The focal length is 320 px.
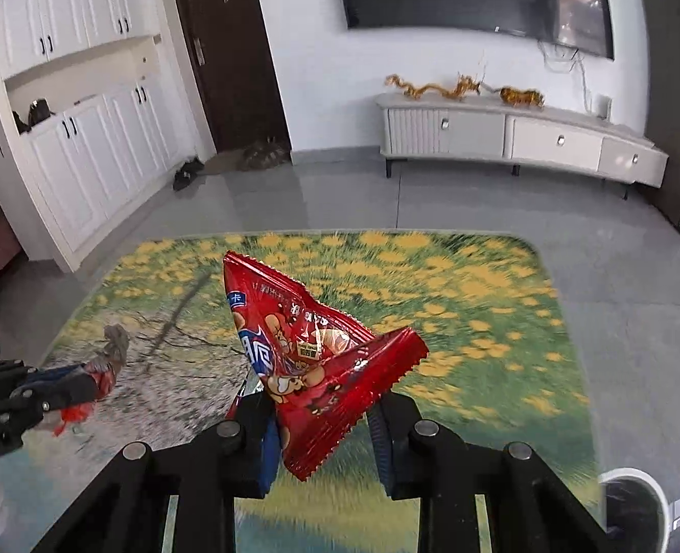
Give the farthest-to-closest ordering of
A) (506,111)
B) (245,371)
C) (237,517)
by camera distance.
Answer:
(506,111), (245,371), (237,517)

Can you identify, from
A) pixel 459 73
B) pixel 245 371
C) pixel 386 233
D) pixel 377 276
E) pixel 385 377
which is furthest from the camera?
pixel 459 73

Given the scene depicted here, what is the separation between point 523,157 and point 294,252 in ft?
4.899

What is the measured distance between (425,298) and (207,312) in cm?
21.5

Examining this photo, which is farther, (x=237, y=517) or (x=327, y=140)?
(x=327, y=140)

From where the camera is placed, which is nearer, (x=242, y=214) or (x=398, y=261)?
(x=398, y=261)

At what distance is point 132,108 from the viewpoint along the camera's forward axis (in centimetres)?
168.3

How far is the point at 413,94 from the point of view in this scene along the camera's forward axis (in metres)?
1.375

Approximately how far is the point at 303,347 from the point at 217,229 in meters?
1.467

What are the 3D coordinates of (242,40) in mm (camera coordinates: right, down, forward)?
(-724, -1859, 1859)

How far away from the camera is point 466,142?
4.443ft

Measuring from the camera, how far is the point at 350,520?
143mm

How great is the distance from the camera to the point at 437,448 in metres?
0.070

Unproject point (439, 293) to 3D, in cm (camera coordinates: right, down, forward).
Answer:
(9.1, 1.5, 27.8)

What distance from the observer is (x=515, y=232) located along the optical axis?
43.46 inches

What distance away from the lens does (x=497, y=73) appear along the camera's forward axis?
1283mm

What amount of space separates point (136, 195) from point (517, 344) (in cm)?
240.6

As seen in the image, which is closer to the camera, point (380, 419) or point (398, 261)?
point (380, 419)

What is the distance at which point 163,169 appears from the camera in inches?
83.33

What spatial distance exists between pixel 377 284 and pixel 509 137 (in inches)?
56.67

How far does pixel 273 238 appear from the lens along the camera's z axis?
0.392 m

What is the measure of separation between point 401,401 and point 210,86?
2888mm

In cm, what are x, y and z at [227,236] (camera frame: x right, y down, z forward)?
(-15.5, -5.6, 41.5)
